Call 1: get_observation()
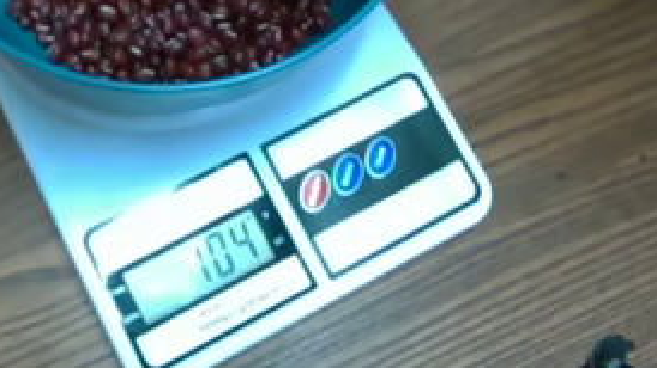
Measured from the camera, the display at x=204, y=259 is 284 mm away.
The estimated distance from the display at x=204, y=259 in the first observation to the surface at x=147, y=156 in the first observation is 43 mm.
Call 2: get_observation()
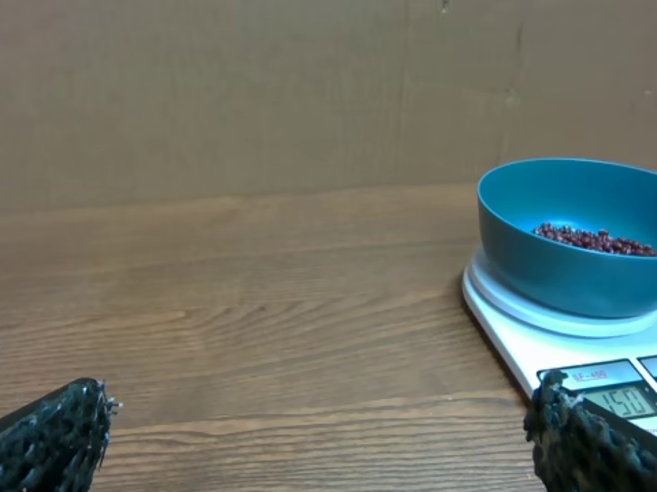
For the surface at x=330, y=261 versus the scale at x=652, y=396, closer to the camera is the scale at x=652, y=396.
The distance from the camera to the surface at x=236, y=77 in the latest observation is 544 mm.
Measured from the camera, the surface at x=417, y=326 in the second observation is 371 mm away.
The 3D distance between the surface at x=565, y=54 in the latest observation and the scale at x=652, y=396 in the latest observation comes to 460 mm.
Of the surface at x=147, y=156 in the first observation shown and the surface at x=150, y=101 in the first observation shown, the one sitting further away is the surface at x=147, y=156 in the first observation shown.
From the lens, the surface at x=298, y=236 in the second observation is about 514 mm away.
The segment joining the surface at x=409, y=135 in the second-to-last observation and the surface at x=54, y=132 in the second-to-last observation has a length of 135 mm.
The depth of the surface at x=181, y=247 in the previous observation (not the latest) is 282 mm.
